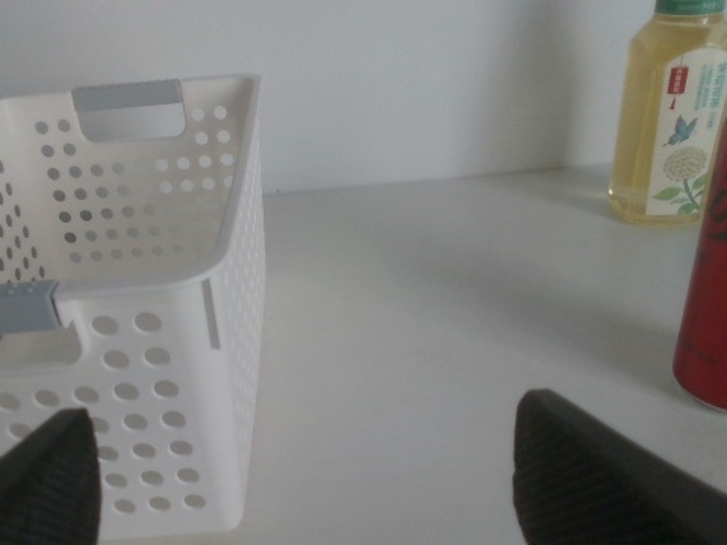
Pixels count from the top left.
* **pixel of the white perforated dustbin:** (34, 303)
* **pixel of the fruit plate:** Not in frame
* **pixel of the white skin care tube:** Not in the image
